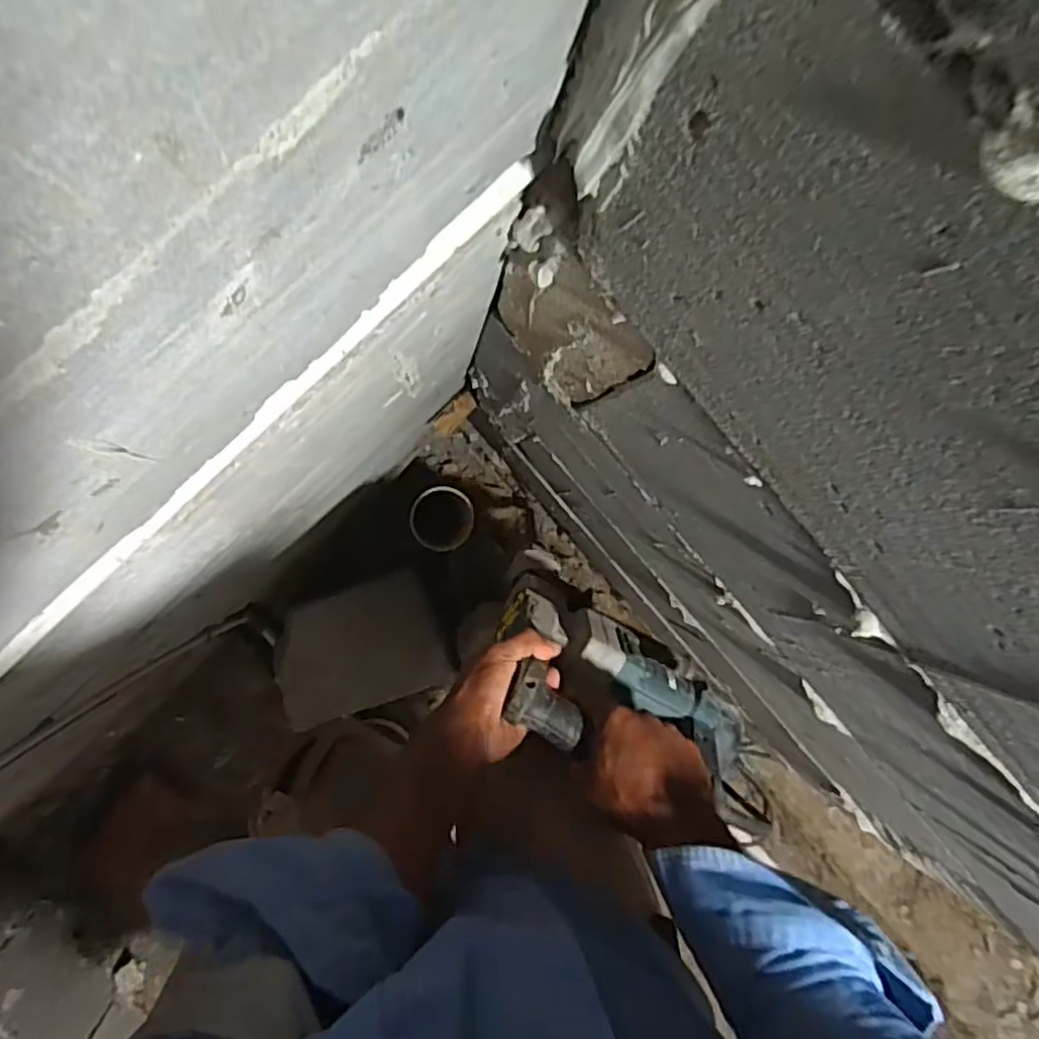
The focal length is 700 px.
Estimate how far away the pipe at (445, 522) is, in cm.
114.0
